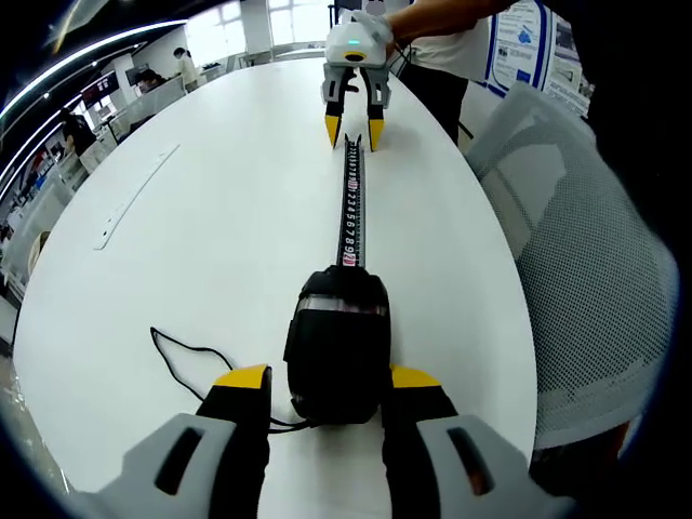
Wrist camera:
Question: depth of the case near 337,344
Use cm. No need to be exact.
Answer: 8 cm

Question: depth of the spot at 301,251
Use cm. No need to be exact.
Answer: 21 cm

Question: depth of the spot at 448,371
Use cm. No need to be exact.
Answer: 15 cm

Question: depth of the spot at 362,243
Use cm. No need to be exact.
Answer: 21 cm

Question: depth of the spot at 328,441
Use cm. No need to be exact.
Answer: 12 cm

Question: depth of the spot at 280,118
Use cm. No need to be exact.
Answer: 40 cm

